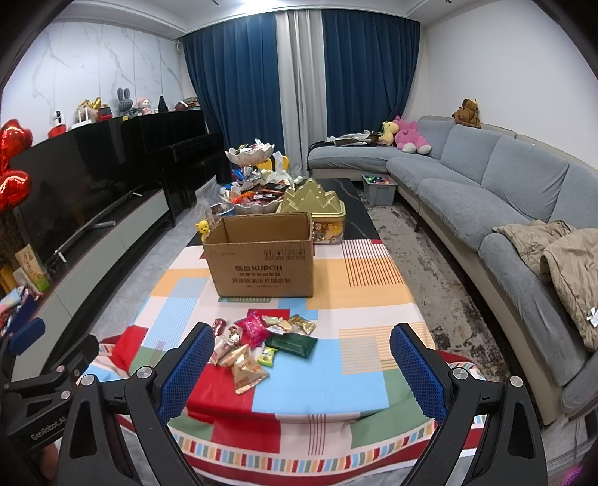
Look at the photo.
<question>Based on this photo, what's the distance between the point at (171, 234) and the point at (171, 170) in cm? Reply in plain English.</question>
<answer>The point at (171, 170) lies at a distance from the point at (171, 234) of about 59 cm.</answer>
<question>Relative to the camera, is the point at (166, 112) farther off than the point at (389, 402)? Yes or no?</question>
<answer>yes</answer>
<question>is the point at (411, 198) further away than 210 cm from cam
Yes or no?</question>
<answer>no</answer>
